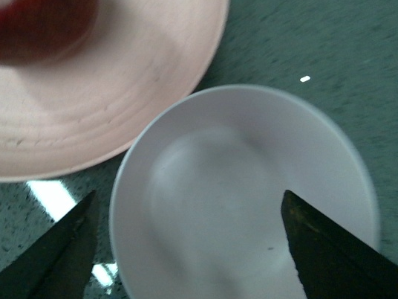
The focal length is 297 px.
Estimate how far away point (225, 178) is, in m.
0.176
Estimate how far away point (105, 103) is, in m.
0.175
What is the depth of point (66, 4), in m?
0.125
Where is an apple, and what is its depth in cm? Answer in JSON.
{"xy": [11, 1], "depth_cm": 11.3}
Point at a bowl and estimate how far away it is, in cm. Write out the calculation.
Position in the image: (146, 143)
Endpoints: (111, 195), (375, 195)
Size in pixels = 375 - 111 = 264 px
Actual size ~ 11.4 cm
Distance from the camera = focal length * actual size / size in pixels = 297 * 11.4 / 264 = 12.8 cm
